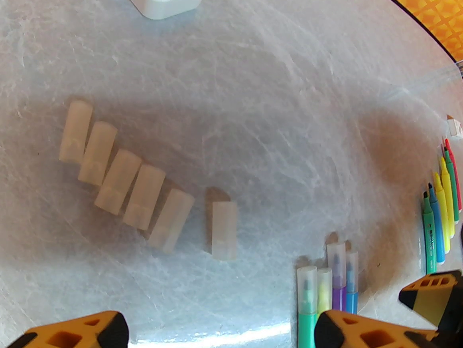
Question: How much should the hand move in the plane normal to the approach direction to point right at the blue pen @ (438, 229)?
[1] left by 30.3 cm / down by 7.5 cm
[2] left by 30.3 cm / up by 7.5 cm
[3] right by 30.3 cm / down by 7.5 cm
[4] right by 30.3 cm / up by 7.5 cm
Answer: 3

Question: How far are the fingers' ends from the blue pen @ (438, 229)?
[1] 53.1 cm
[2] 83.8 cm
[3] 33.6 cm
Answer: 3

